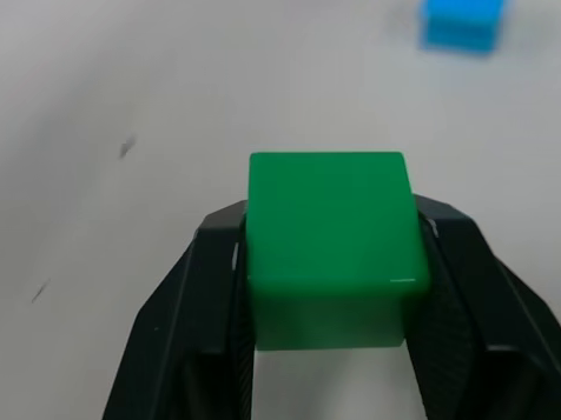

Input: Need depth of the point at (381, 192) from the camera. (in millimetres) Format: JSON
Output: {"answer_mm": 80}
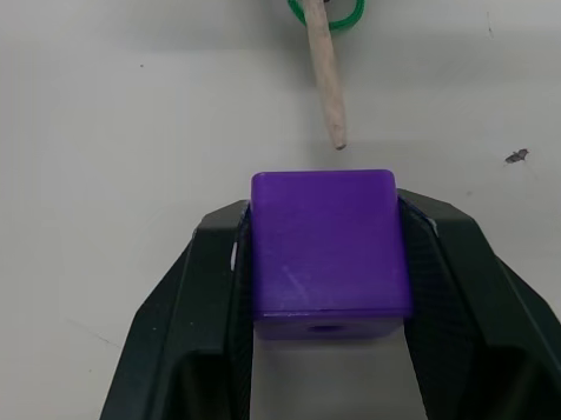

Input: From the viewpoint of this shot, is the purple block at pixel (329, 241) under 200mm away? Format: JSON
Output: {"answer": true}
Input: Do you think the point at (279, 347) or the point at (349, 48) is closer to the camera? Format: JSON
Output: {"answer": "point at (279, 347)"}
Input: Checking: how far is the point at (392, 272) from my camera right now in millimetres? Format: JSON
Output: {"answer_mm": 81}
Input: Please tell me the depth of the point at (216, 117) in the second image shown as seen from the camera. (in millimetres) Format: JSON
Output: {"answer_mm": 122}
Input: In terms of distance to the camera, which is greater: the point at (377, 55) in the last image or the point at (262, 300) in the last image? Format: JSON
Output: {"answer": "point at (377, 55) in the last image"}
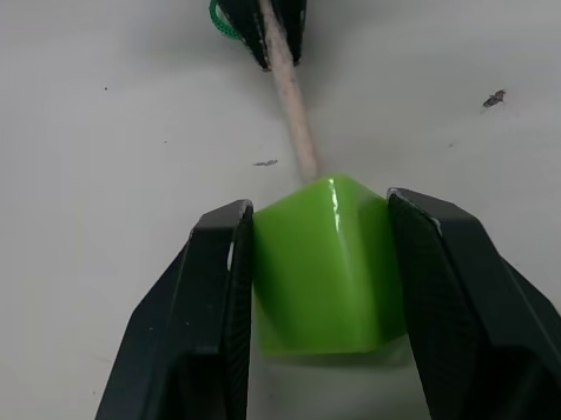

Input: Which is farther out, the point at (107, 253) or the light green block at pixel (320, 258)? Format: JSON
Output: {"answer": "point at (107, 253)"}
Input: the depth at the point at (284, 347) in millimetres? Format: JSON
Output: {"answer_mm": 88}
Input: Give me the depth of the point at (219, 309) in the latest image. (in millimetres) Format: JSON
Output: {"answer_mm": 64}
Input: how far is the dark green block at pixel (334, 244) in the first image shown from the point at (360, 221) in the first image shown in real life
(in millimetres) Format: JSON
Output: {"answer_mm": 6}
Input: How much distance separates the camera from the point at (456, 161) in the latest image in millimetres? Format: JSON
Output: {"answer_mm": 106}
